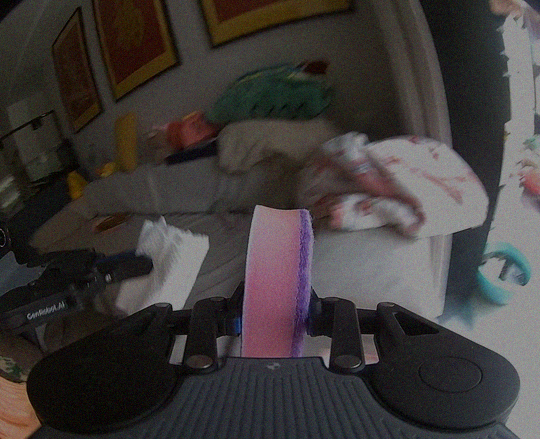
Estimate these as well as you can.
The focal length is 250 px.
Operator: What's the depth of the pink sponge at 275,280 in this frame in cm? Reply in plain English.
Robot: The camera is separated from the pink sponge at 275,280 by 9.5 centimeters.
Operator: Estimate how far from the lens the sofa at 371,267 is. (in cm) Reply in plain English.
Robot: The sofa at 371,267 appears at a camera distance of 41.2 centimeters.
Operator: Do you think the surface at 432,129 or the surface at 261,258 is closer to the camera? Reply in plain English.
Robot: Of the surface at 261,258 and the surface at 432,129, the one nearer the lens is the surface at 261,258.
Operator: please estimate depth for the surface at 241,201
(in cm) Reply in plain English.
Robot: Looking through the camera, the surface at 241,201 is about 112.2 centimeters away.
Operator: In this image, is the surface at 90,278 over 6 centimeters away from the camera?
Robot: yes
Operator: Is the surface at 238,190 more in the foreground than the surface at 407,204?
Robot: no
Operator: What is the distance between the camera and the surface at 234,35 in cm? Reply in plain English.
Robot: The surface at 234,35 appears at a camera distance of 94.1 centimeters.
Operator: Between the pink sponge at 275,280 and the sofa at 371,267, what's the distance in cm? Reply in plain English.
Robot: The vector from the pink sponge at 275,280 to the sofa at 371,267 has a length of 36.2 centimeters.
